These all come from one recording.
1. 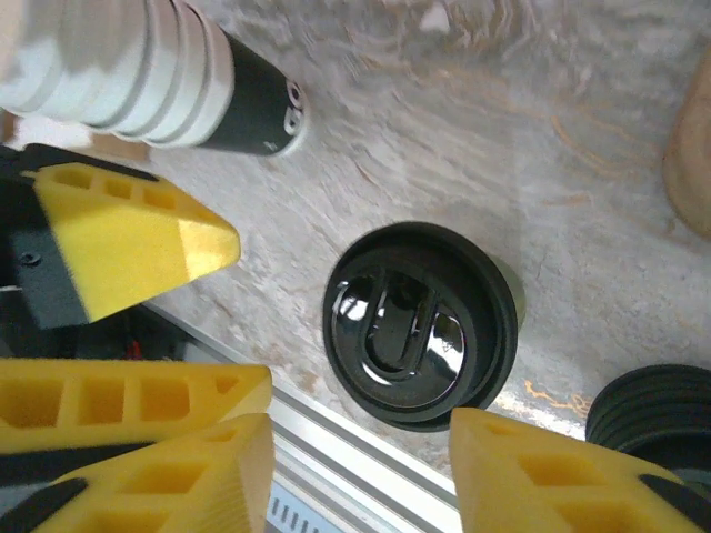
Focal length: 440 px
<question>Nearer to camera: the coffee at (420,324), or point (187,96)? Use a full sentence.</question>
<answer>The nearer to the camera, of the coffee at (420,324) and point (187,96), is the coffee at (420,324).</answer>
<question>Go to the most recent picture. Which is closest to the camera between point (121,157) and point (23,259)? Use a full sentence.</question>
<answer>Comparing how far point (121,157) and point (23,259) are from the camera, the nearer is point (23,259).</answer>
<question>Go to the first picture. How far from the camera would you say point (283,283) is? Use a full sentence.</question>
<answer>Point (283,283) is at a depth of 14.3 inches.</answer>
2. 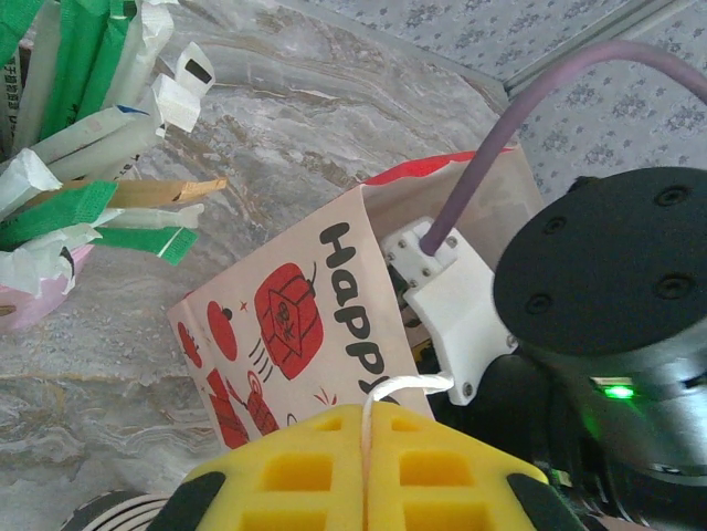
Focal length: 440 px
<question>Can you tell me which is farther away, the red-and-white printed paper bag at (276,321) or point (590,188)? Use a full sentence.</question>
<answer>Of the red-and-white printed paper bag at (276,321) and point (590,188), the camera is farther from the red-and-white printed paper bag at (276,321).</answer>
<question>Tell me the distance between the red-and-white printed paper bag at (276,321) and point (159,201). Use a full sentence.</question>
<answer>The distance of the red-and-white printed paper bag at (276,321) from point (159,201) is about 3.7 inches.</answer>
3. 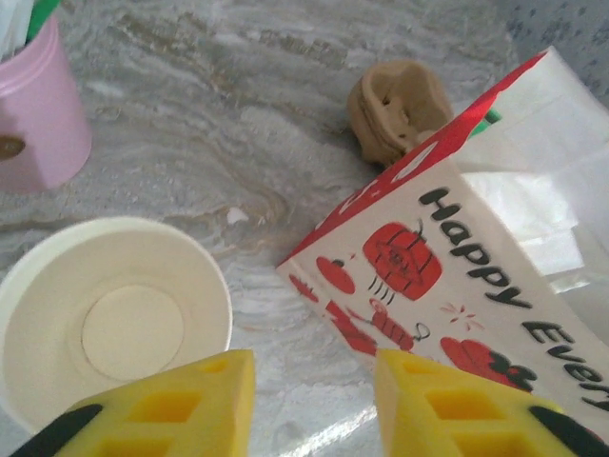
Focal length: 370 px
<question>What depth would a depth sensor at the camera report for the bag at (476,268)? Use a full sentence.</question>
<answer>Seen from the camera, the bag at (476,268) lies at a depth of 6.8 inches.</answer>
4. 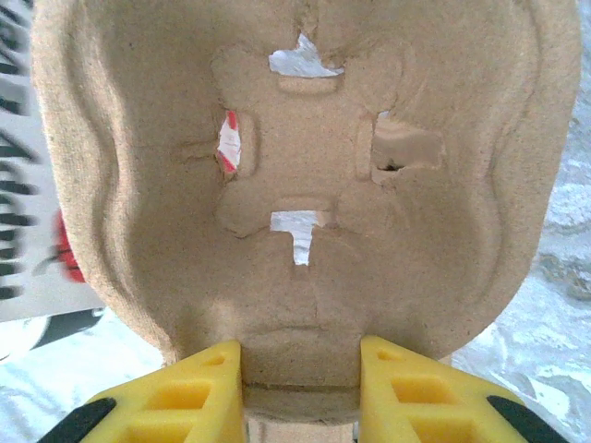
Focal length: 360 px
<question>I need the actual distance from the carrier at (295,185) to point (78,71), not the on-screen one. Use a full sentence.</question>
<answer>Going straight from the carrier at (295,185) to point (78,71) covers 2.4 inches.</answer>
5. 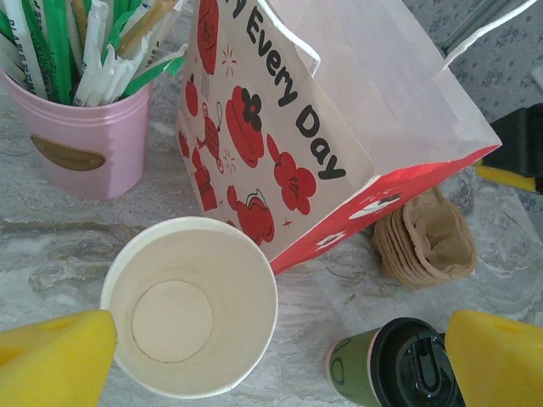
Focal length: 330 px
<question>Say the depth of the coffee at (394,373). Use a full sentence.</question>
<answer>The z-distance from the camera to the coffee at (394,373) is 10.7 inches.</answer>
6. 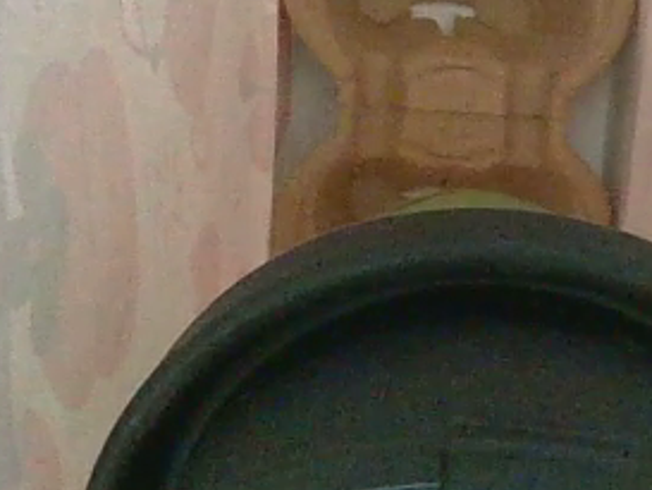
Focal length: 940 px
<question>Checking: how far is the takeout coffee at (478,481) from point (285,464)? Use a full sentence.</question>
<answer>The real-world distance between the takeout coffee at (478,481) and point (285,464) is approximately 0.6 inches.</answer>
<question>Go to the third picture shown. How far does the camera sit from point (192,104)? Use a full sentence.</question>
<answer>Point (192,104) sits 15.7 inches from the camera.</answer>
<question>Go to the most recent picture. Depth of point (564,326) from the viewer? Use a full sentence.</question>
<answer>The image puts point (564,326) at a depth of 3.4 inches.</answer>
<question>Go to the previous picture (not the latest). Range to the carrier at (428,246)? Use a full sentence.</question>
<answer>The carrier at (428,246) lies at roughly 17.4 inches from the camera.</answer>
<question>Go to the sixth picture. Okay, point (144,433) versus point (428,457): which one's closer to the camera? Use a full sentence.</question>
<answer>Of point (144,433) and point (428,457), the camera is closer to point (428,457).</answer>
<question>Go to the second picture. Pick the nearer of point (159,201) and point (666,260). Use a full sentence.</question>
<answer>Of point (159,201) and point (666,260), the shallower in depth is point (666,260).</answer>
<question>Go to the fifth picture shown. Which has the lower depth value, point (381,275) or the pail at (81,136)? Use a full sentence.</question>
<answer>Depth-wise, of point (381,275) and the pail at (81,136), the nearer is the pail at (81,136).</answer>
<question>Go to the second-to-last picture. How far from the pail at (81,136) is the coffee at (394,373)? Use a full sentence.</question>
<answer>From the coffee at (394,373) to the pail at (81,136) it is 12.4 inches.</answer>
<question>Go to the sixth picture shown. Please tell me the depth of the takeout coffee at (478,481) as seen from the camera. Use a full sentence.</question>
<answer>The takeout coffee at (478,481) is at a depth of 2.8 inches.</answer>
